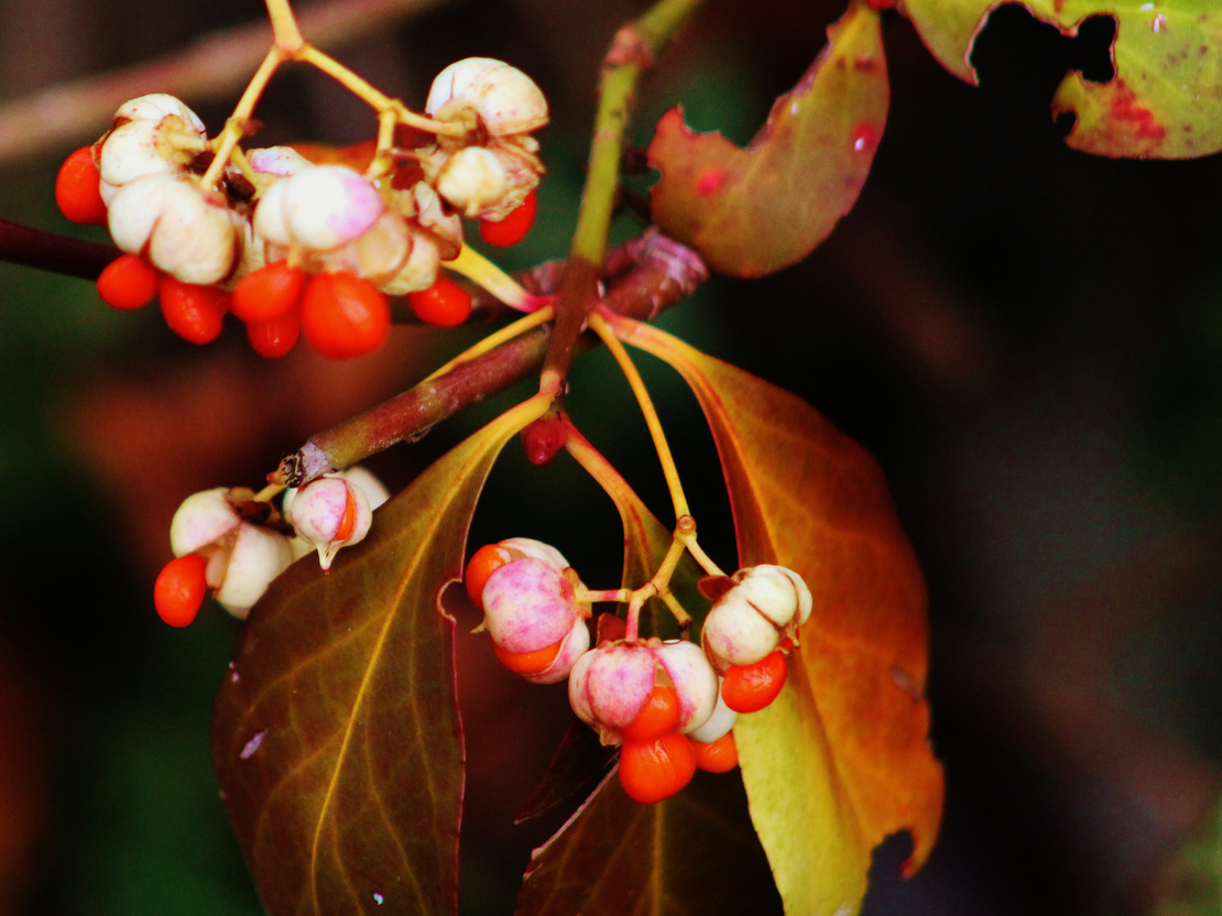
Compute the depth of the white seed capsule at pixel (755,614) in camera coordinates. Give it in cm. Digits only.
11.4

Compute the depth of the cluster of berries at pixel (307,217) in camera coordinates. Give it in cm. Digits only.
10.8

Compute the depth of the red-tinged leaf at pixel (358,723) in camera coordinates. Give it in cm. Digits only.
12.3

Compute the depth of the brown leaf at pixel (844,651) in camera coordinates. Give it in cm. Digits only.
12.8

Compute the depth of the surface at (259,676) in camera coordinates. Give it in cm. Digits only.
12.6

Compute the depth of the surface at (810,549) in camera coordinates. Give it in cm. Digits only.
12.7

